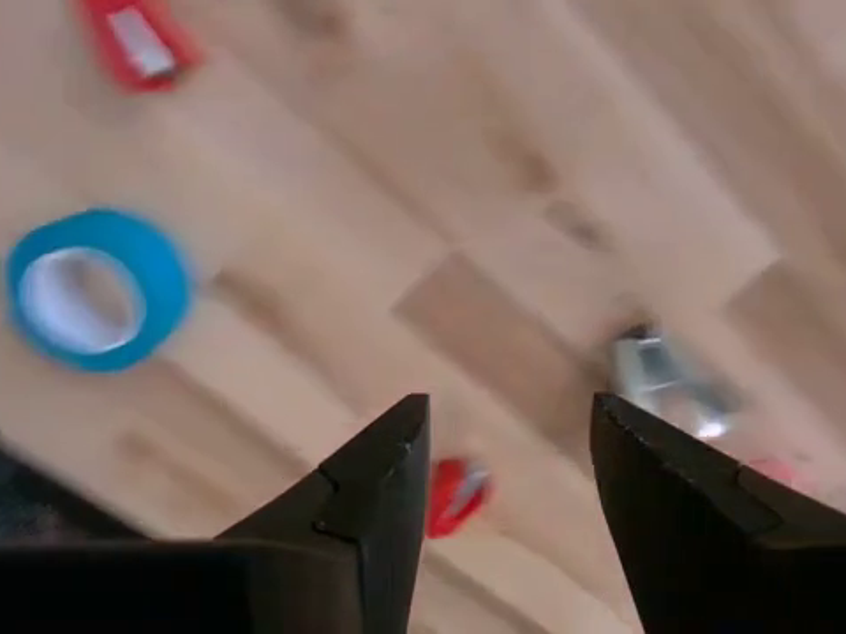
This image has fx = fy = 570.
**Question:** If a waterline drawn on the image rose steadily from its bottom edge, which of the silver staple remover near (665, 383) or the blue tape roll near (97, 287) would it reach first?
**Answer:** The silver staple remover.

**Question:** If you average the pixel positions of the silver staple remover near (665, 383) and the blue tape roll near (97, 287), is the result to the left or right of the silver staple remover near (665, 383)?
**Answer:** Left.

**Question:** Does the blue tape roll near (97, 287) lie within pixel columns 0 to width / 2?
**Answer:** Yes.

**Question:** Which half of the photo, right or left, would you crop off to keep the silver staple remover near (665, 383)?
**Answer:** Left.

